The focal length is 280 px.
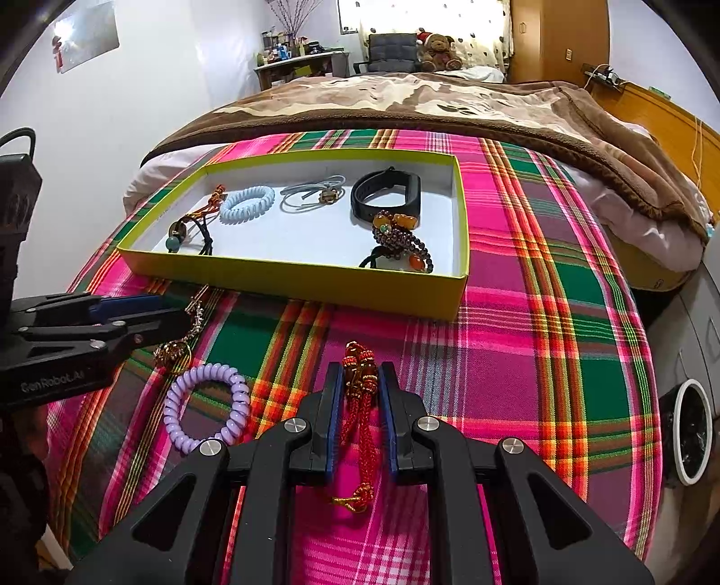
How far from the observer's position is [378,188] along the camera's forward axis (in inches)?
8.67

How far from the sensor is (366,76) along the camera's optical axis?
4.113 feet

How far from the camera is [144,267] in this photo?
18.0 centimetres

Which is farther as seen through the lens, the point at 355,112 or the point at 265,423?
the point at 355,112

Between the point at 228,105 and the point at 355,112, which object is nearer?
the point at 355,112

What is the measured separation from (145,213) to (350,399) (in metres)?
0.37

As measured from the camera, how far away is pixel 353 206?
19.6 centimetres

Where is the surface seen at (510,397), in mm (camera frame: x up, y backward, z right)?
(-45, -112, 72)

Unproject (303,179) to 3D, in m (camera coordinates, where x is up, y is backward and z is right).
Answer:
(0.120, -0.249, -0.054)

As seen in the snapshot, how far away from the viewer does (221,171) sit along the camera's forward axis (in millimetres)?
263

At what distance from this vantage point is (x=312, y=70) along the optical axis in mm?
1789

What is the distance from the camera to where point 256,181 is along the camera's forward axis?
0.856 feet

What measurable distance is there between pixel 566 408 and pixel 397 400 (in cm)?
9.2

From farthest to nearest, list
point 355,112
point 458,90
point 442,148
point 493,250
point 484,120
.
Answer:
point 458,90
point 355,112
point 484,120
point 442,148
point 493,250

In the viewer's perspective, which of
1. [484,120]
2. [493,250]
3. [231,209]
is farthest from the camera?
[484,120]

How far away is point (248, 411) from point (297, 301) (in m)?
0.07

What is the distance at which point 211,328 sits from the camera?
15.3cm

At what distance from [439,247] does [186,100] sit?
77.81 inches

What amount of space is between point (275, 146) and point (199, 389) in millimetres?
353

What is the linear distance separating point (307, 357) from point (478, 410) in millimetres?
86

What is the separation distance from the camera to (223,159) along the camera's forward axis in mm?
350

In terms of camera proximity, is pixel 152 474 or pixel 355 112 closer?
pixel 152 474

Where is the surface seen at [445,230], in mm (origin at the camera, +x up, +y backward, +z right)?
(51, -187, 62)
